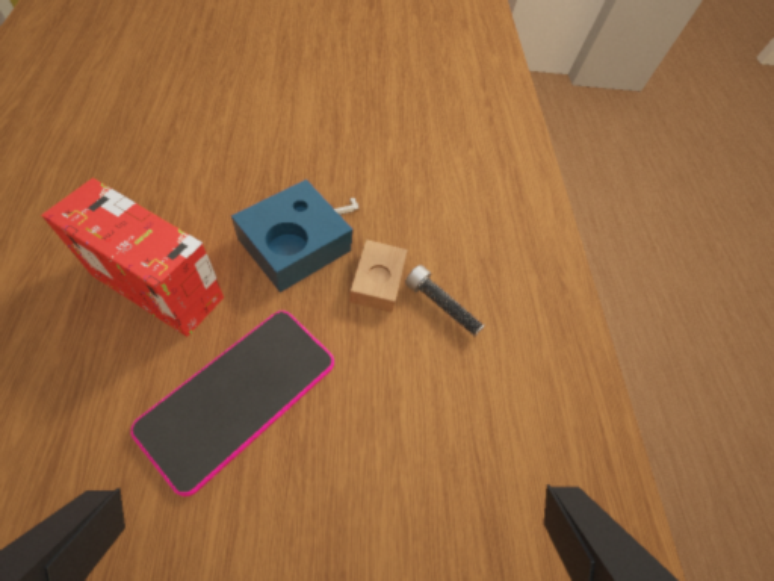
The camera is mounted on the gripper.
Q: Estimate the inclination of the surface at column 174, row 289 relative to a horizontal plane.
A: about 90°
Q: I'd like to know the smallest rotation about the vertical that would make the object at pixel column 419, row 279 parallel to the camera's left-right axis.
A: about 44°
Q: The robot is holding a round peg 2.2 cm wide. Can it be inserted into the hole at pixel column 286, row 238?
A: yep
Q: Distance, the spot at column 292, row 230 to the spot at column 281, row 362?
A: about 12.9 cm
